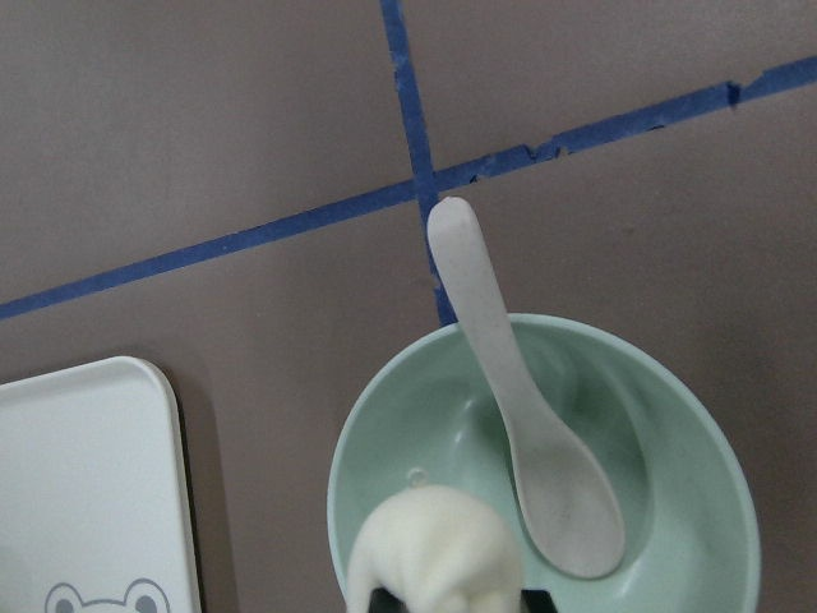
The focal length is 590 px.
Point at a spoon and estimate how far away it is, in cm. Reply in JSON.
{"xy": [575, 522], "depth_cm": 22.2}
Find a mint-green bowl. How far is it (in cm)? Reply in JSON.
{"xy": [427, 418], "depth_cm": 23.4}
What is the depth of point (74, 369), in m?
0.326
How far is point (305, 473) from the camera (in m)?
0.279
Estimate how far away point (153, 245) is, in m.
0.322
